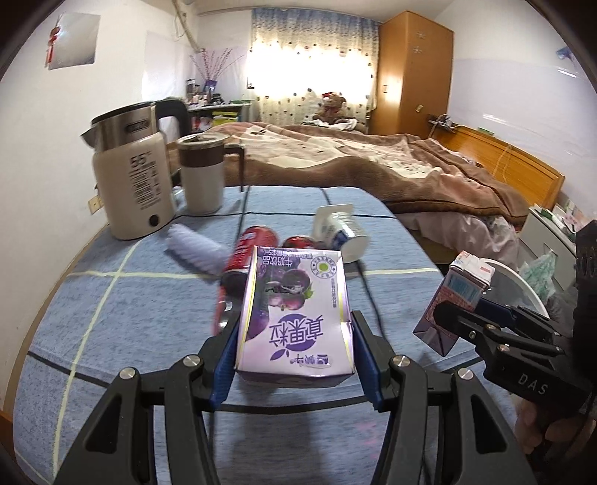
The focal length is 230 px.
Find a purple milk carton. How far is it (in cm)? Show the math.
Location: (294, 317)
Edge pixels: (240, 315), (350, 320)
Size in the image = sqrt((350 - 240)^2 + (320 - 315)^2) = 110 px
Physical size: about 5.1 cm
Depth = focal length * physical size / size in the image = 230 * 5.1 / 110 = 10.7 cm
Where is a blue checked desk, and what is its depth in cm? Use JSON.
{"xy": [111, 298], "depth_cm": 21.4}
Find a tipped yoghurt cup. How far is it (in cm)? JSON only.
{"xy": [341, 232], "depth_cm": 27.7}
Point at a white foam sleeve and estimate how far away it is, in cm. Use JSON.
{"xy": [196, 247], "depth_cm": 26.7}
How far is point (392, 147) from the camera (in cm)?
160.7
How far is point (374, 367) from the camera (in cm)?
7.5
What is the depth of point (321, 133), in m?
1.646
